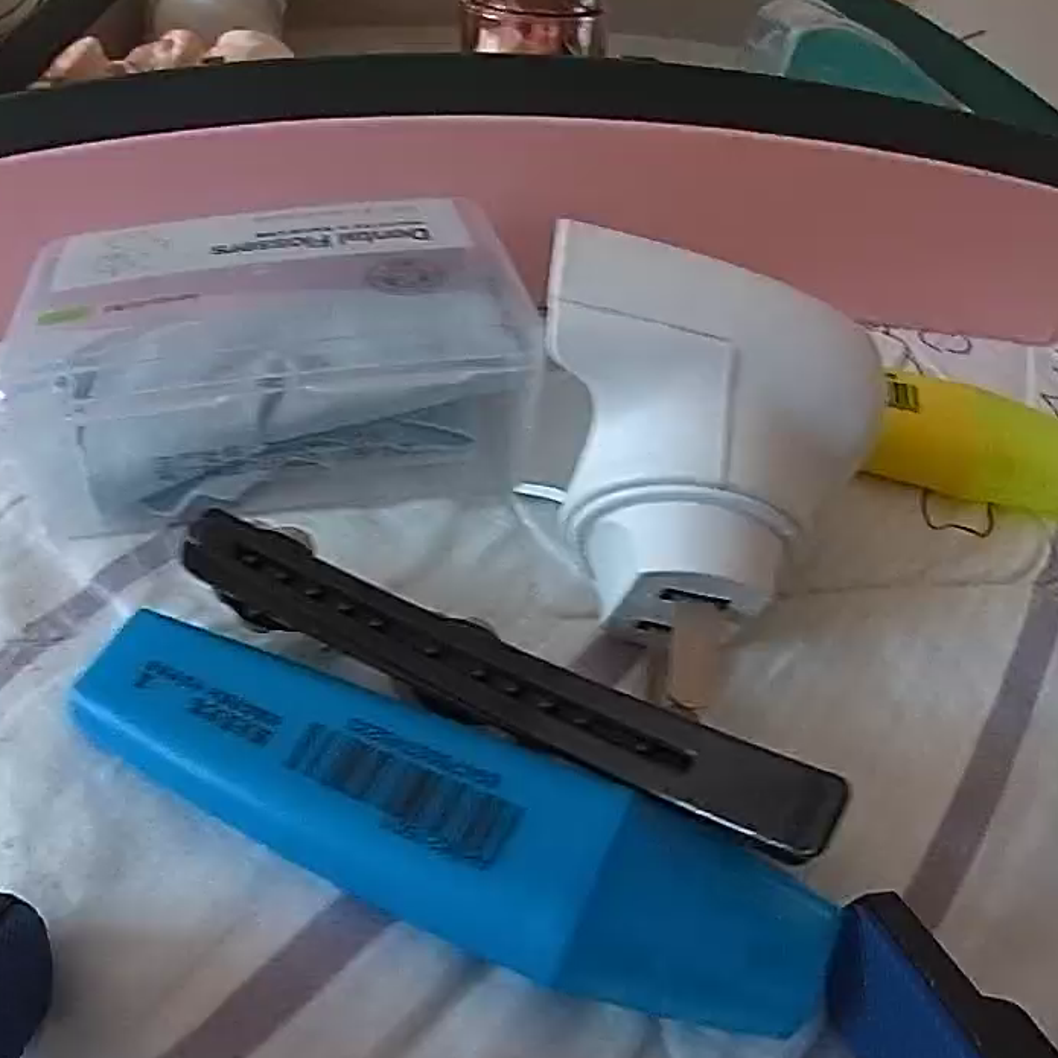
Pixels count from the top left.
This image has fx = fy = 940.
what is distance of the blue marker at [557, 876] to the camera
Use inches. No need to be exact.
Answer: Maybe 4 in.
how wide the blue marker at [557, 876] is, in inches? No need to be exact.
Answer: About 1 in across.
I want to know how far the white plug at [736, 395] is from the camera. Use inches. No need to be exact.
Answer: Roughly 5 in from the viewpoint.
